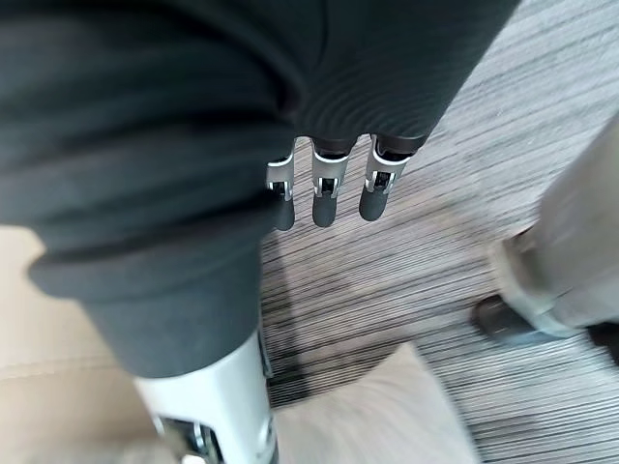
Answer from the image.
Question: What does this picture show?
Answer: It shows a close-up of a dark robot hand with metallic fingers over a streaky grey surface, with a pale item below and a blurry grey part at the right.

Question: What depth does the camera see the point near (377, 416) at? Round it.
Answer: 15 in

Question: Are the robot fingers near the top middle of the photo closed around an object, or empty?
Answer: Empty

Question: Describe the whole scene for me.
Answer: A dark grey and black robot hand fills the upper left of the view, with metallic, dark-tipped fingers pointing downward. Beneath it is a grey surface with a streaky, striped pattern, with something pale and light-coloured at the bottom. A blurry grey shape with a dark tip is at the right edge, and a beige area shows at the left.

